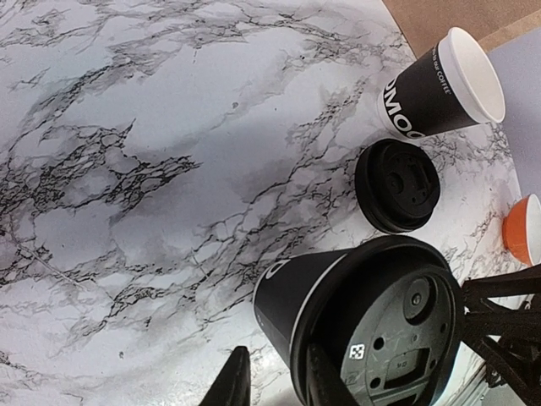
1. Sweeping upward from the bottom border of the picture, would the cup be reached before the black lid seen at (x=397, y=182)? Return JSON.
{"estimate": "no"}
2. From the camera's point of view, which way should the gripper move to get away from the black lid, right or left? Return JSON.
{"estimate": "left"}
